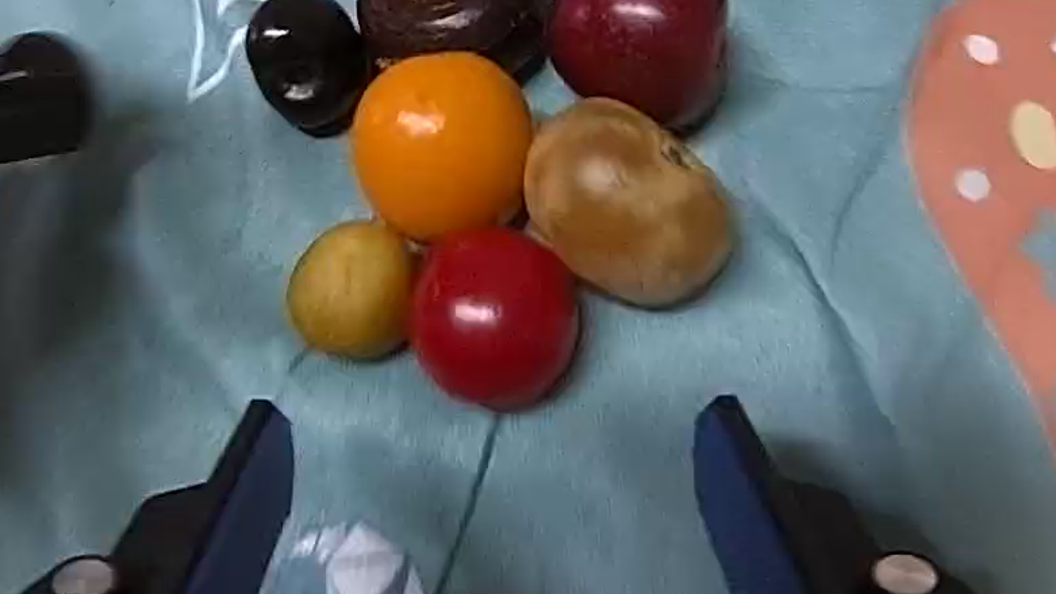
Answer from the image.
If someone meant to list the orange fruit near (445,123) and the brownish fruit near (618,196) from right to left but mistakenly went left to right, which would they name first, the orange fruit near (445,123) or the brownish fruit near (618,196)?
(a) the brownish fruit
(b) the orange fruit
b
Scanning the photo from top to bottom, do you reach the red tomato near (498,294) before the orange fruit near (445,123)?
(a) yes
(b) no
b
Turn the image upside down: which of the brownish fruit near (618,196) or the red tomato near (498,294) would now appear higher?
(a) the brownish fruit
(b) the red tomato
b
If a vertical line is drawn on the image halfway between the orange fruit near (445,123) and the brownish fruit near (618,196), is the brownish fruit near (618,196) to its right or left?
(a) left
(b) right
b
